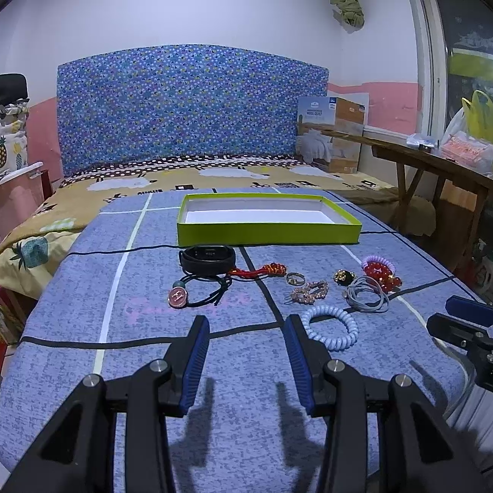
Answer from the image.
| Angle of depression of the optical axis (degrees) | 28° |
